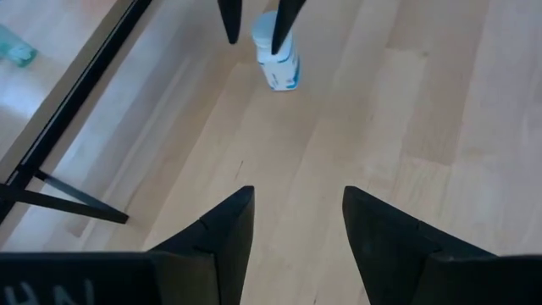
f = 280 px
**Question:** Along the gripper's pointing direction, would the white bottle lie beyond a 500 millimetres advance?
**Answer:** no

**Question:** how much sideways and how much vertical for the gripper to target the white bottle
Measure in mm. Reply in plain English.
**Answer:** Lining the jaws up with the white bottle requires a translation of 4 millimetres to the left and 45 millimetres up.

